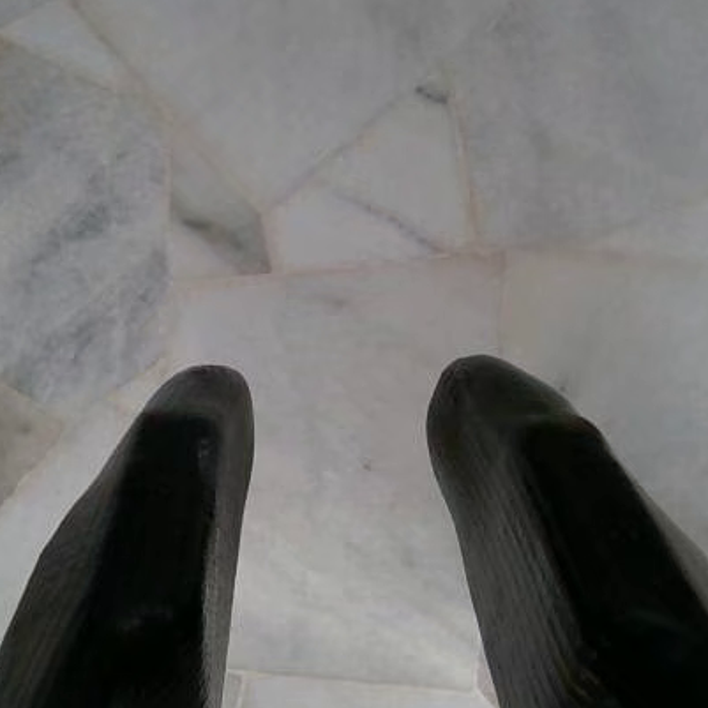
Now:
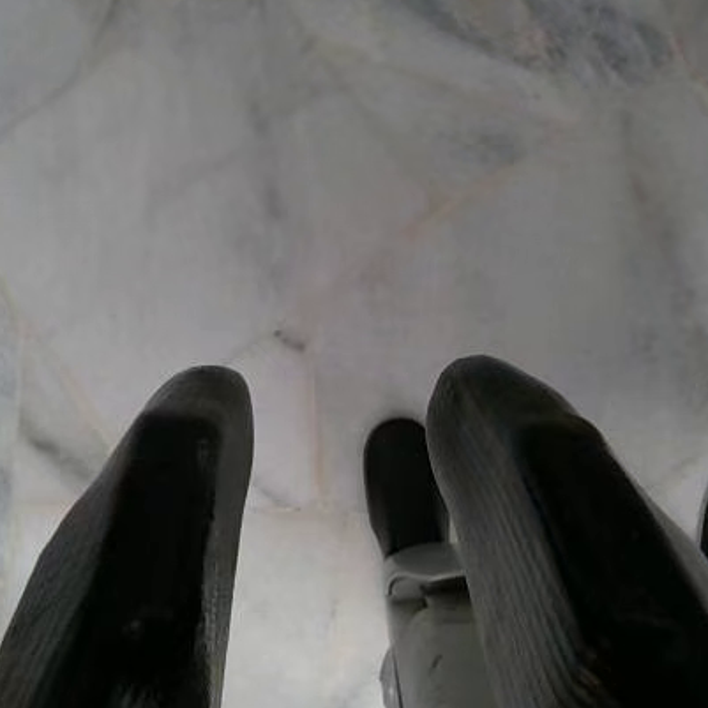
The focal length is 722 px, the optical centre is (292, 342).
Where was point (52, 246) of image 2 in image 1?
[188, 36]
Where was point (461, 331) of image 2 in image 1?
[600, 67]
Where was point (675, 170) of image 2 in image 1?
out of view
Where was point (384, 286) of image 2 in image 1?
[518, 35]
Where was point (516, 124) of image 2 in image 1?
out of view
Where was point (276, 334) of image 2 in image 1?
[417, 91]
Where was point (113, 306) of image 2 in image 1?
[254, 84]
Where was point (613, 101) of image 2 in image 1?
out of view
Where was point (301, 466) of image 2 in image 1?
[454, 214]
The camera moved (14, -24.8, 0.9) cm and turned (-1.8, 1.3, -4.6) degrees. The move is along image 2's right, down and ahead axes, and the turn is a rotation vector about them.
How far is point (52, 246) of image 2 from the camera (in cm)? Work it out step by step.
Match in image 1: (188, 36)
Lens distortion: small
Corrected for the turn = (188, 36) rotated by (1.8, -1.3, 4.6) degrees = (196, 0)
Shift in y = 0 - 246 = -246 px
Pixels from centre = 0 - 342 = -342 px
Depth = (focal length × move down - pixels from centre × move ahead) / shift = (722 × (-24.8) - (-342) × 0.9) / (-246) = (-17905.6 - (-307.8)) / (-246) = -17597.8 / (-246) = 71.5 cm
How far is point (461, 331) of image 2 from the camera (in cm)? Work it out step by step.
Match in image 1: (600, 67)
Lens distortion: small
Corrected for the turn = (600, 67) rotated by (1.8, -1.3, 4.6) degrees = (606, 69)
Shift in y = 69 - 331 = -262 px
Pixels from centre = 69 - 342 = -273 px
Depth = (focal length × move down - pixels from centre × move ahead) / shift = (722 × (-24.8) - (-273) × 0.9) / (-262) = (-17905.6 - (-245.7)) / (-262) = -17659.9 / (-262) = 67.4 cm
